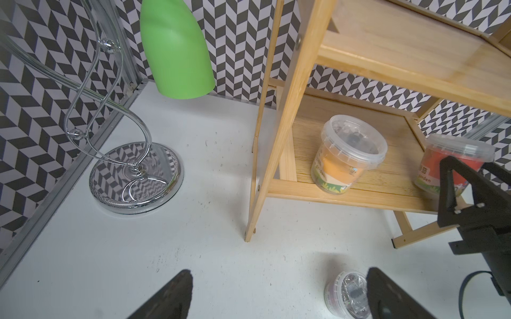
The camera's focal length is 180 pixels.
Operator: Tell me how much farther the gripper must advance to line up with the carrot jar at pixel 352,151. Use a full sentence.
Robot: Moving straight along its axis, the tool tip reaches the level of the carrot jar at pixel 352,151 after 3.8 inches.
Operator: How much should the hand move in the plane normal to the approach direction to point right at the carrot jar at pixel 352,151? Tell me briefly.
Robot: You'd move 3.0 inches right and 1.1 inches up.
